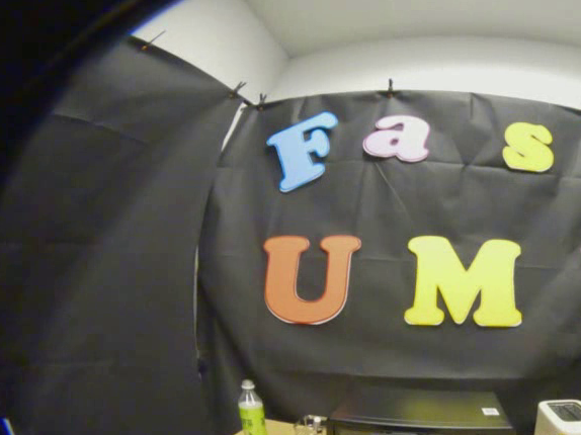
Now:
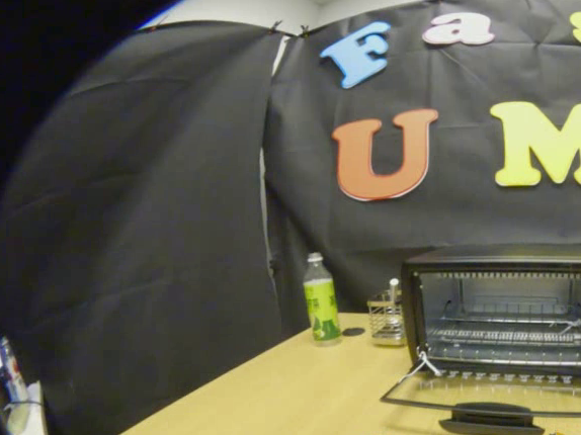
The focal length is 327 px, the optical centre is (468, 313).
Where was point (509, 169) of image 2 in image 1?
[417, 308]
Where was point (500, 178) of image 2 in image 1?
[408, 317]
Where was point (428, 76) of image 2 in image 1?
[359, 195]
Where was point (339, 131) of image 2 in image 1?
[270, 242]
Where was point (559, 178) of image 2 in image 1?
[459, 319]
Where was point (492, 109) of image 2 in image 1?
[410, 243]
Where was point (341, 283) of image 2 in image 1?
[264, 392]
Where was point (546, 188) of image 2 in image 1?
[447, 328]
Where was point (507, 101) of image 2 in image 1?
[424, 234]
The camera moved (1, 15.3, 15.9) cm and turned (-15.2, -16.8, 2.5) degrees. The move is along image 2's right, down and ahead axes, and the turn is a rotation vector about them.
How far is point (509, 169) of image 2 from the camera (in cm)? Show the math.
Match in image 1: (417, 308)
Lens distortion: too large to triangulate
Estimated depth: about 75.8 cm
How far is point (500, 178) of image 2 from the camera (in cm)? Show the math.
Match in image 1: (408, 317)
Lens distortion: too large to triangulate
Estimated depth: about 76.7 cm
